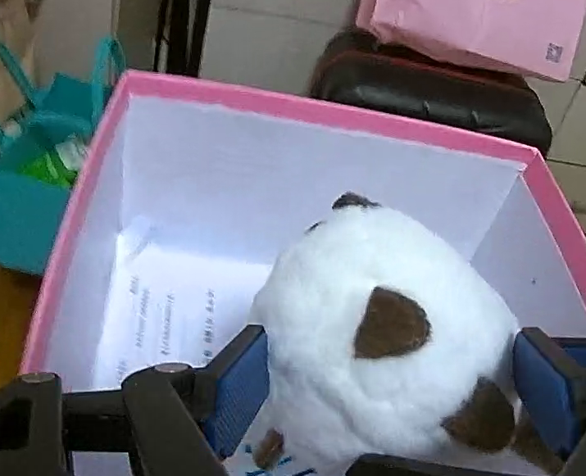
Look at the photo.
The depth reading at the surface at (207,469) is 7.5 cm.
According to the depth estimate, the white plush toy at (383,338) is 13.7 cm from the camera.
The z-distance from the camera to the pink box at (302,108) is 27.3 cm.
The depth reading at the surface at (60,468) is 7.0 cm.
